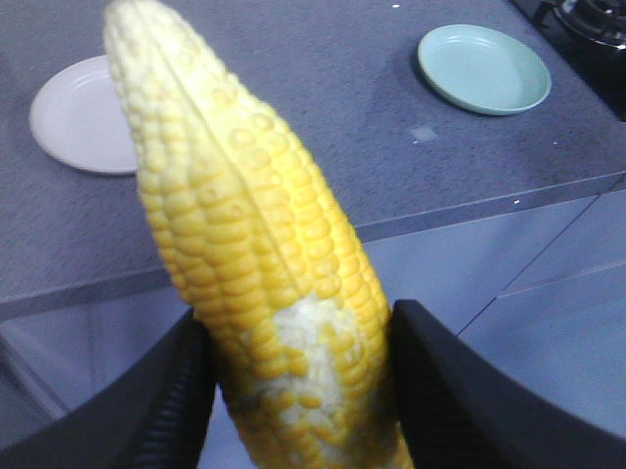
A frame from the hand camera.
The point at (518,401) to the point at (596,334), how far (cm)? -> 177.0 centimetres.
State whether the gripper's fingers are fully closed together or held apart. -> held apart, around an object
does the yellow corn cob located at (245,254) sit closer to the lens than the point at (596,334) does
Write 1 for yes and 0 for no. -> 1
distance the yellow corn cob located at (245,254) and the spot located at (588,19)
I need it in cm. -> 93.7 centimetres.
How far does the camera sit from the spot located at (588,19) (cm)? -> 81.7 centimetres.
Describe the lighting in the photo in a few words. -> evenly lit, without harsh shadows
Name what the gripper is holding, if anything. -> a yellow corn cob
